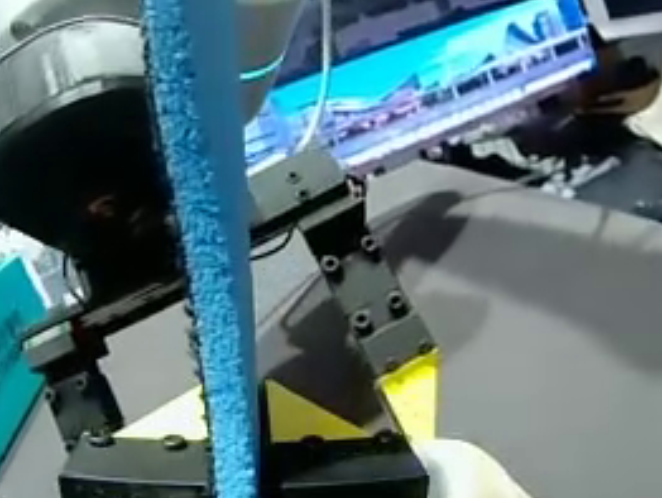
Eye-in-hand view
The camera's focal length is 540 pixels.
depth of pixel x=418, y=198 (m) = 0.738
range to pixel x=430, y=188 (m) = 0.766
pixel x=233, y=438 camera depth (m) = 0.070
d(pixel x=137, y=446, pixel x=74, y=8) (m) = 0.166
